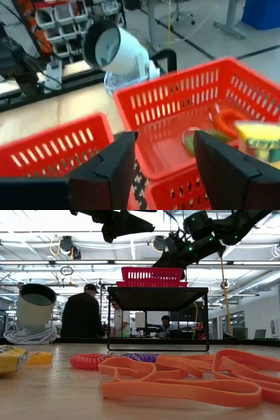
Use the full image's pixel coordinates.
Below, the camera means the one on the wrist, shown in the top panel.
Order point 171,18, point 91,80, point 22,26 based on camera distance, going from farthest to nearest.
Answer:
point 171,18 > point 22,26 > point 91,80

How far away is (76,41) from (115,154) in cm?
223.8

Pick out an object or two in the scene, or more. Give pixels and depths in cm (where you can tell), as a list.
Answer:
- green ring [190,138]
- orange-red ring [223,122]
- yellow packet [264,145]: 10.7 cm

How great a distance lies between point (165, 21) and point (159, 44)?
100.0 cm

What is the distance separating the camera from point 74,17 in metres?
1.91

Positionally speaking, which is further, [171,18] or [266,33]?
[171,18]

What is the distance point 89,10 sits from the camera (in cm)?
200.5

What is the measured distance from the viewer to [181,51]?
2569mm

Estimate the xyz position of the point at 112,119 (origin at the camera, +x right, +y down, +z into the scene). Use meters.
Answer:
(-0.066, 0.035, 0.459)

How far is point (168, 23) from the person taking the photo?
3314 mm

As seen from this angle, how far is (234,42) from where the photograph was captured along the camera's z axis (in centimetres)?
254.8

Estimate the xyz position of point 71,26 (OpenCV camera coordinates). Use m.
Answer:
(-0.719, -0.818, 1.986)

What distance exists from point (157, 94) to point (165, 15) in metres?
3.90

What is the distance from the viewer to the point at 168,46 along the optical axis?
2.72 meters

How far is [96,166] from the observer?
65 mm

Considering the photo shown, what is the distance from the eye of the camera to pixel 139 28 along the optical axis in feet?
10.94

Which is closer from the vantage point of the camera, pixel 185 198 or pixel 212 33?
pixel 185 198

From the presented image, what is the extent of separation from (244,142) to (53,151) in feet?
0.55
